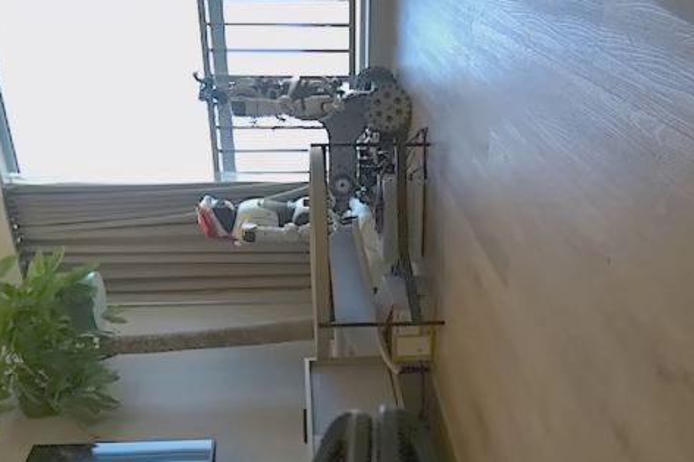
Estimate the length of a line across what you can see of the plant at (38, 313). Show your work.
True span ≈ 78.5 cm
Opposite edges: (38, 251), (38, 417)
Apparent span = 417 - 251 = 166 px
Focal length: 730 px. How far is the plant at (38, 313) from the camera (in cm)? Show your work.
Distance = focal length × true span / apparent span = 730 × 78.5 / 166 = 345.2 cm
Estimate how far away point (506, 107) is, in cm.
171.3
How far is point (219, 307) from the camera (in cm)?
371.7
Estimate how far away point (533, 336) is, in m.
1.574
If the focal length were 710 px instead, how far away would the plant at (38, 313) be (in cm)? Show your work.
Distance = focal length × true span / apparent span = 710 × 78.5 / 166 = 335.8 cm
